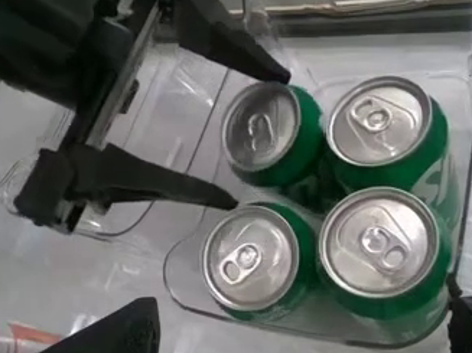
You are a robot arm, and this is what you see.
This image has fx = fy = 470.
Q: Judging by the image, which way, down or up, should the green can near x=247, y=293 go to reach the silver-topped can near x=389, y=121? Return JSON.
A: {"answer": "up"}
Q: left or right: which way does the green can near x=247, y=293 go to reach the silver-topped can near x=389, y=121? Return JSON.
A: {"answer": "right"}
Q: Would the fingertips overshoot the green can near x=247, y=293 if the gripper advanced 5 centimeters? Return JSON.
A: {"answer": false}
Q: If the gripper moves 20 centimeters straight forward, do its fingertips overshoot the position level with the silver-topped can near x=389, y=121? Return JSON.
A: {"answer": true}
